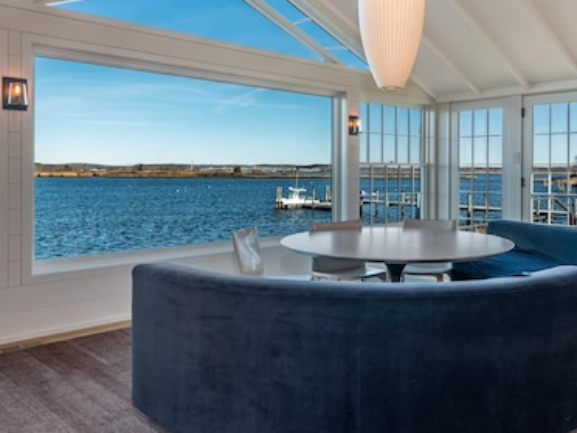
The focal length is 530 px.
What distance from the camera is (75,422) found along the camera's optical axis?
2.76 m

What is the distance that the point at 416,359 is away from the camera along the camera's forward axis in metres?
1.90

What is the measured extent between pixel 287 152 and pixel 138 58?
2642mm

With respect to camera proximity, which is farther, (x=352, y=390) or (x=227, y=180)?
(x=227, y=180)

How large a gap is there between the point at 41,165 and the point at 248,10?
95.8 inches

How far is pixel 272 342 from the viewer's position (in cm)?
202

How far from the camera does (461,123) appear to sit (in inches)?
269

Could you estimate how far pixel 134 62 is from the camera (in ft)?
15.3

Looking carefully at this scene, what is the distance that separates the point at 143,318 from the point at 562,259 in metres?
3.13

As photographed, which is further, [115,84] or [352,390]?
[115,84]

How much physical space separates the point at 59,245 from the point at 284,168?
2.98 meters

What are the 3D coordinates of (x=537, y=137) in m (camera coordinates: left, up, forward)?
(-3.01, 0.95, 6.01)

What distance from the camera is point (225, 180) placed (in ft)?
25.0

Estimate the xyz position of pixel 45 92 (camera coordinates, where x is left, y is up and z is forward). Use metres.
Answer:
(2.03, 1.07, 4.77)

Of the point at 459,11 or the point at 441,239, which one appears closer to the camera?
the point at 441,239

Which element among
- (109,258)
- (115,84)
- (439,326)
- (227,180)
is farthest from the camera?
(227,180)

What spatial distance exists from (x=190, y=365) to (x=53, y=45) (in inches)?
121

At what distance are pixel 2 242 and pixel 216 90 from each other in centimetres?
384

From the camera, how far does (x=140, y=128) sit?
6.20 m

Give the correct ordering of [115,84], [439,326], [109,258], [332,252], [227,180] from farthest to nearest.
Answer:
[227,180] > [115,84] > [109,258] > [332,252] > [439,326]

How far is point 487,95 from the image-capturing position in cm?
633

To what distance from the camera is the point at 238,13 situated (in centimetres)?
532

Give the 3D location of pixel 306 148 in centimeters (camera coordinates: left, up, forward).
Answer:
(-24, 87, 671)
